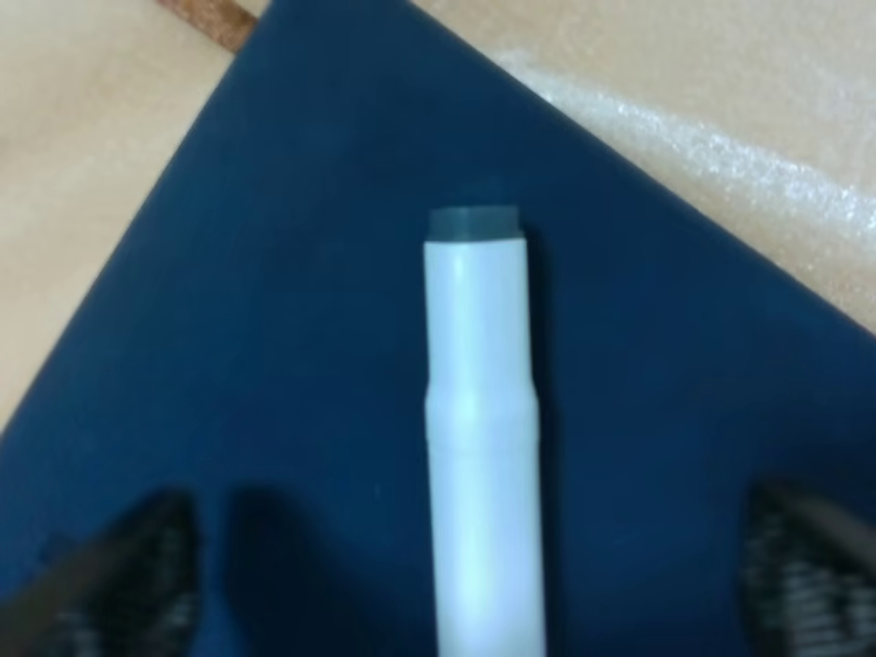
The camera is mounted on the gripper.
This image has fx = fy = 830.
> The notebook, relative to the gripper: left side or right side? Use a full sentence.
In this image, the notebook sits on the gripper's left.
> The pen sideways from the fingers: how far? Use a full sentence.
Lining my fingers up with the pen takes a sideways move of 0.4 cm to the right.
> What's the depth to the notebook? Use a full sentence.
The distance from the camera to the notebook comes out to 15.0 cm.
